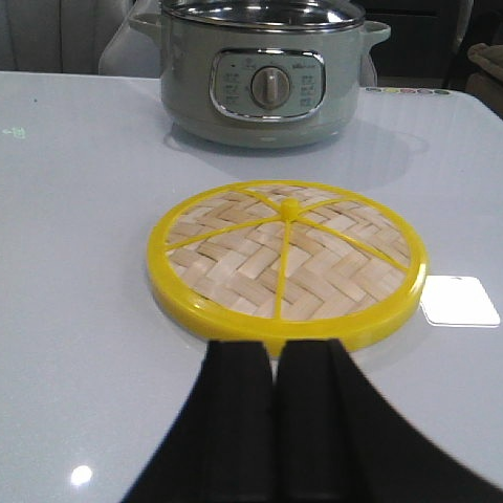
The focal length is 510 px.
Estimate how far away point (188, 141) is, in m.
0.619
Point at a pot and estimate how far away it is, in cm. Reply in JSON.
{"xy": [259, 72], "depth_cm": 52.1}
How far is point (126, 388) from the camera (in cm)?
30.4
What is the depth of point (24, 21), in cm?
137.8
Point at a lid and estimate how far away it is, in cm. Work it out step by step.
Position in the image: (274, 262)
Opposite edges: (149, 275), (427, 259)
Span in pixels = sqrt((427 - 149)^2 + (275 - 259)^2) = 278 px
Actual span: about 20.9 cm
Distance from the camera = focal length * actual span / span in pixels = 510 * 20.9 / 278 = 38.3 cm
